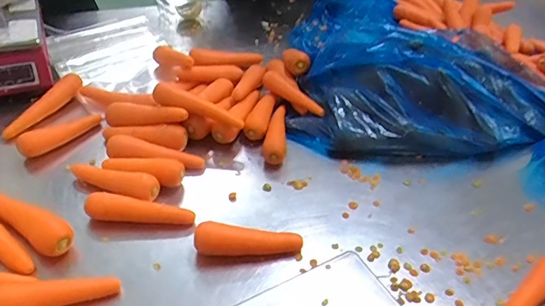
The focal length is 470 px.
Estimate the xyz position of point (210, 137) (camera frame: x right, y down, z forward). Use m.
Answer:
(-0.114, -0.028, 0.863)

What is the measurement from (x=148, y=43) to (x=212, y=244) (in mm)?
602

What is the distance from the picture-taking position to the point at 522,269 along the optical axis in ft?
2.285

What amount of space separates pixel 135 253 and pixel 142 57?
54.8cm

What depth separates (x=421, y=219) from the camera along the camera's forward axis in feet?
2.482

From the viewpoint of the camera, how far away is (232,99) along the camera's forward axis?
92.0cm

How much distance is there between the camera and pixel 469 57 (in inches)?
36.13

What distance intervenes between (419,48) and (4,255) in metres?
0.776

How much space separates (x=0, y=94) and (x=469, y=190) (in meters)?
0.887

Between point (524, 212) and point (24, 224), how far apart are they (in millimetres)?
775

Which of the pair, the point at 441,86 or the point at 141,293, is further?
the point at 441,86

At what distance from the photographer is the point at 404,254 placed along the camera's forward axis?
0.699 m

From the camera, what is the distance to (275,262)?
68.0 centimetres

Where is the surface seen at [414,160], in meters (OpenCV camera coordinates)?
(0.262, 0.014, 0.871)

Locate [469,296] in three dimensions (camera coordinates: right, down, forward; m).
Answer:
(0.271, 0.198, 0.651)

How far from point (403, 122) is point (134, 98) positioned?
49.0 cm

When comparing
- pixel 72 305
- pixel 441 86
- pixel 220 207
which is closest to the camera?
pixel 72 305

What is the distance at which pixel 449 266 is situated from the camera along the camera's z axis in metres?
0.686

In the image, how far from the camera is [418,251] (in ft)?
2.312

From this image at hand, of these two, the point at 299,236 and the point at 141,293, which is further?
the point at 299,236

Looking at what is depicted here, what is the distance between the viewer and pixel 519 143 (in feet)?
2.917

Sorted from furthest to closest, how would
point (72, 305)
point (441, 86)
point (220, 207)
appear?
point (441, 86)
point (220, 207)
point (72, 305)

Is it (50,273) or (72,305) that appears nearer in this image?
(72,305)
